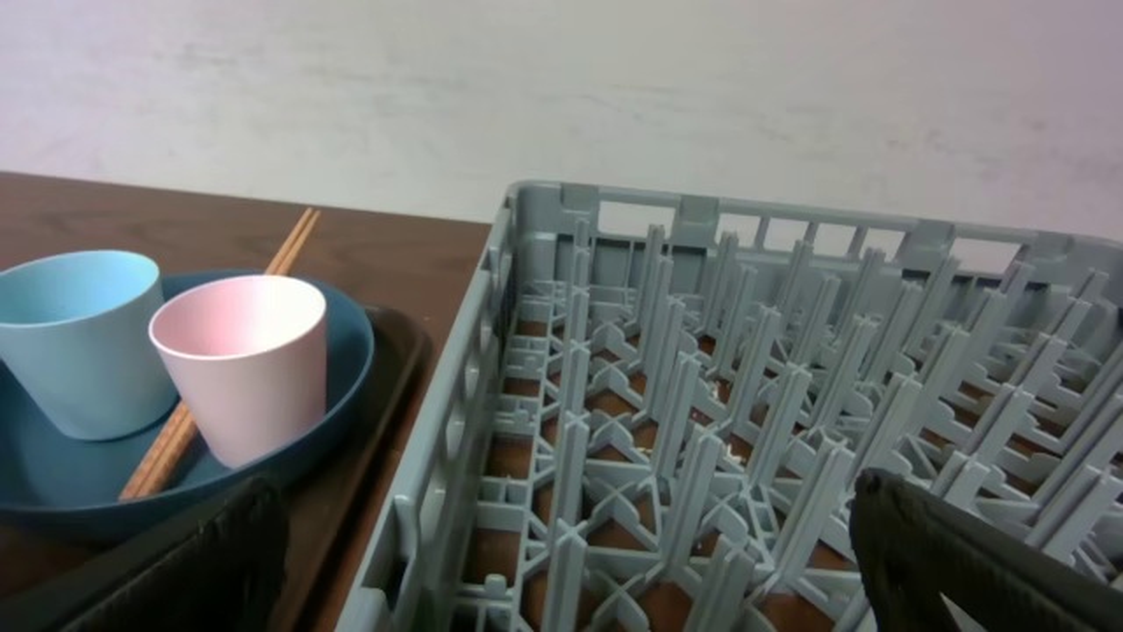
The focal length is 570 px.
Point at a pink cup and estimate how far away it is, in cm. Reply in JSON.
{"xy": [239, 332], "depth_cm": 30.6}
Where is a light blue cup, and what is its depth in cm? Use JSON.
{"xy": [79, 297], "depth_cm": 31.1}
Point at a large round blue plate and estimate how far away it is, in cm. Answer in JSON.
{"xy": [64, 474], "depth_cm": 28.5}
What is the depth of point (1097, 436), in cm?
31.5
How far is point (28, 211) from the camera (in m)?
0.555
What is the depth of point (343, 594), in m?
0.252
